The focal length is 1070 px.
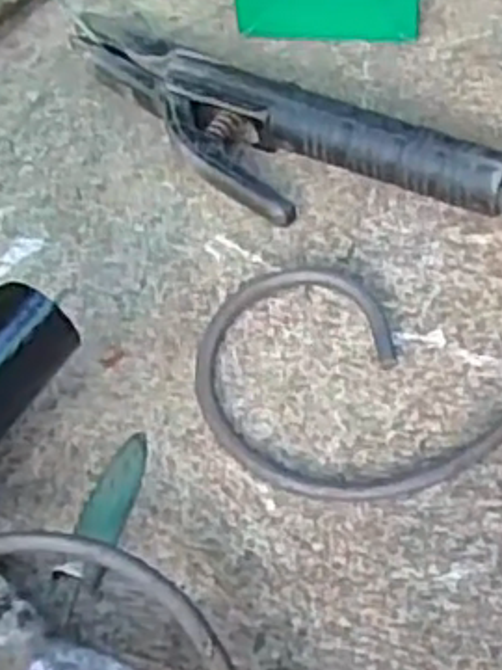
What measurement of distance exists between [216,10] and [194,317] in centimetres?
24.0

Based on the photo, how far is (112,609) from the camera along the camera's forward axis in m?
0.47

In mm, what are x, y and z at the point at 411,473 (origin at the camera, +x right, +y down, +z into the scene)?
(73, 62, 483)

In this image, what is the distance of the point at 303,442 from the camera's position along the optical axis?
502 millimetres

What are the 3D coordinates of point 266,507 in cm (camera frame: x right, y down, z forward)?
(0.8, 7.6, 48.5)

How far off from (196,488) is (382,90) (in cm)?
27.0

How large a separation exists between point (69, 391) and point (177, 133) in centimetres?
16.0

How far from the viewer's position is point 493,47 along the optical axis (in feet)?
2.09

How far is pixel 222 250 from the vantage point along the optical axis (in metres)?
0.57

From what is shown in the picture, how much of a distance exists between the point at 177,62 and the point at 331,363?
0.673 feet

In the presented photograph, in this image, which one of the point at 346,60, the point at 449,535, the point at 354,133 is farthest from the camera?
the point at 346,60

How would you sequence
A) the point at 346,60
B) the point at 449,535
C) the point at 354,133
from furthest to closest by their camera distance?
the point at 346,60
the point at 354,133
the point at 449,535

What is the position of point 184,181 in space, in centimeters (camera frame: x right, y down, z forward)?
(-3.7, -8.6, 59.7)

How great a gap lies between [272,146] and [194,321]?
11.8cm

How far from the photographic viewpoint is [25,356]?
44.9cm

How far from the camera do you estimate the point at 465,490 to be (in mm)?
479

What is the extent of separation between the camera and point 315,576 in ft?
1.53

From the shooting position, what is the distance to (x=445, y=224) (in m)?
0.56

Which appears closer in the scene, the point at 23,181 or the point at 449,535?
the point at 449,535

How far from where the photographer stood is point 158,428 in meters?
0.51

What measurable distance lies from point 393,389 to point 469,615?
0.364ft
